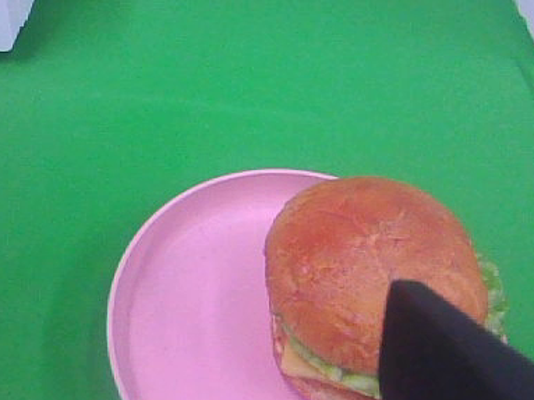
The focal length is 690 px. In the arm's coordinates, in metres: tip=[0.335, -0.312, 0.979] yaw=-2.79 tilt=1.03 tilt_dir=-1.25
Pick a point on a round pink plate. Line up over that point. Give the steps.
Round pink plate: at (201, 363)
Going straight down, the gripper lands: below the picture
Gap right in the picture ≈ 0.028 m
Gap up in the picture ≈ 0.087 m
Picture right, in the arm's axes = (cos(yaw), sin(yaw)) = (cos(-2.79), sin(-2.79)) = (-0.939, -0.344)
Picture up, in the arm's axes = (-sin(yaw), cos(yaw)) = (0.344, -0.939)
Move = gap right × picture right + gap up × picture up = 0.028 × (-0.939, -0.344) + 0.087 × (0.344, -0.939) = (0.004, -0.091) m
Goal = tip + move = (0.335, -0.312) + (0.004, -0.091) = (0.339, -0.403) m
Length of the move = √(0.004² + (-0.091)²) = 0.091 m
Lined up already (within 0.02 m)? 0.091 ≥ 0.02, so no
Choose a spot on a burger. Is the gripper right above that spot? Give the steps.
Burger: at (368, 278)
Going straight down, the gripper lands: below the picture
Gap right in the picture ≈ 0.094 m
Gap up in the picture ≈ 0.092 m
Picture right, in the arm's axes = (cos(yaw), sin(yaw)) = (cos(-2.79), sin(-2.79)) = (-0.939, -0.344)
Picture up, in the arm's axes = (-sin(yaw), cos(yaw)) = (0.344, -0.939)
Move = gap right × picture right + gap up × picture up = 0.094 × (-0.939, -0.344) + 0.092 × (0.344, -0.939) = (-0.057, -0.119) m
Goal = tip + move = (0.335, -0.312) + (-0.057, -0.119) = (0.278, -0.431) m
Length of the move = √((-0.057)² + (-0.119)²) = 0.132 m
Lined up (within 0.02 m)? 0.132 ≥ 0.02, so no
